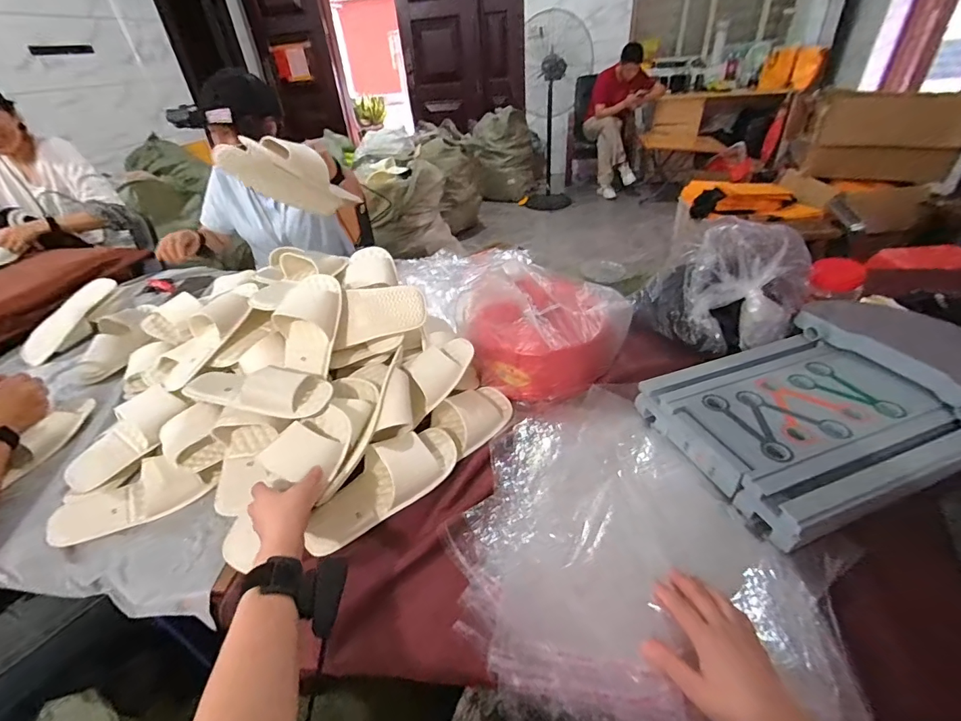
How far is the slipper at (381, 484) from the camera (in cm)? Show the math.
Opposite edges: (304, 536), (454, 441)
Physical span parallel to the image plane ≈ 26.1 cm
Span in the image = √((454 − 304)² + (536 − 441)²) = 178 px
Focal length ≈ 430 px
Distance = focal length × physical span ÷ span in the image = 430 × 26.1 ÷ 178 = 63.1 cm
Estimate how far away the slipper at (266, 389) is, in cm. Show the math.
Opposite edges: (197, 377), (328, 403)
Physical span parallel to the image plane ≈ 21.1 cm
Span in the image = √((328 − 197)² + (403 − 377)²) = 134 px
Distance = focal length × physical span ÷ span in the image = 430 × 21.1 ÷ 134 = 67.7 cm
